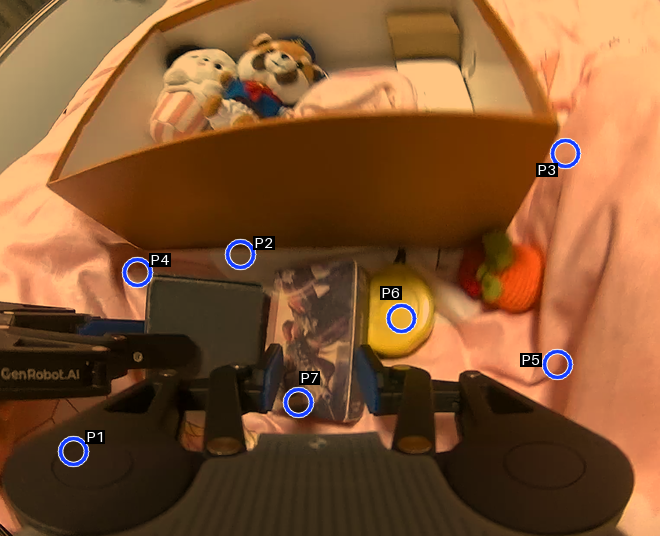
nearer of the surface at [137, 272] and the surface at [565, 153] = surface at [565, 153]
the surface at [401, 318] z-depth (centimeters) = 18
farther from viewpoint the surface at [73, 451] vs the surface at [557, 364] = surface at [557, 364]
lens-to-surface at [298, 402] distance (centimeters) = 17
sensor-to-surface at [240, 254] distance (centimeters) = 23
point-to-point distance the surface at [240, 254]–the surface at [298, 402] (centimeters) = 11
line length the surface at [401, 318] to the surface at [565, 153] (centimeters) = 14
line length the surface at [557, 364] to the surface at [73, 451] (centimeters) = 20
